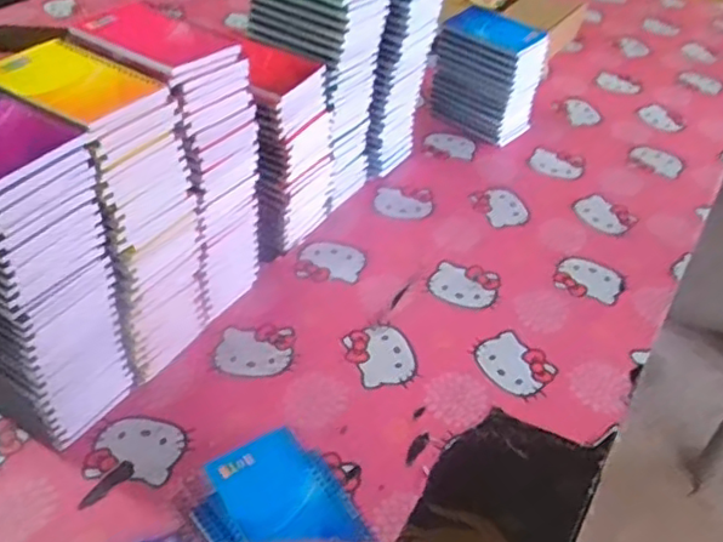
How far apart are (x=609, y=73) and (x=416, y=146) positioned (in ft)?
1.523

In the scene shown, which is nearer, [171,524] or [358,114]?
[171,524]

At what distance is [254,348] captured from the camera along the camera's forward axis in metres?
0.764

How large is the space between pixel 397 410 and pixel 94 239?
0.332 m

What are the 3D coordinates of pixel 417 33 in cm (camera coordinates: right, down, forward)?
(7.0, -29.5, 89.5)

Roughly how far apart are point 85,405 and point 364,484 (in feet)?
0.869

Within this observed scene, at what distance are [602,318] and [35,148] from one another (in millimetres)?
632

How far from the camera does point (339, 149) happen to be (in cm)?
89.4

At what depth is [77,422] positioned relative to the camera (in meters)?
0.659

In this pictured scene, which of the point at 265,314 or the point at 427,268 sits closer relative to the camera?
the point at 265,314

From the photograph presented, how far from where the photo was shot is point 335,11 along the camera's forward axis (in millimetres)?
770

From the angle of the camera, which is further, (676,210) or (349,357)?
(676,210)

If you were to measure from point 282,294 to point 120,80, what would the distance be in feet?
1.045

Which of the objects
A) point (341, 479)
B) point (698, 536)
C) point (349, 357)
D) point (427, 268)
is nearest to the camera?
point (341, 479)

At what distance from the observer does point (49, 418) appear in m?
0.627

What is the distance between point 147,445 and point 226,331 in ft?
0.520

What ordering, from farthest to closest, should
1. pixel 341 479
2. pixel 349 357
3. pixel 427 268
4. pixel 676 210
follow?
pixel 676 210
pixel 427 268
pixel 349 357
pixel 341 479

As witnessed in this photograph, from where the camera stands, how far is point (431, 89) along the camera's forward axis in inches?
44.24

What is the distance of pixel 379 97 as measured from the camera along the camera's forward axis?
92.2 centimetres

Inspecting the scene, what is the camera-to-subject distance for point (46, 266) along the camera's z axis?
544 millimetres

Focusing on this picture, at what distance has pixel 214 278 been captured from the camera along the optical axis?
75.8 centimetres

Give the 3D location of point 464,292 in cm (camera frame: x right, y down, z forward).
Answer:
(12.2, 2.6, 85.7)

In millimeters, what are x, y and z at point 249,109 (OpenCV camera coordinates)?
(-108, -155, 695)
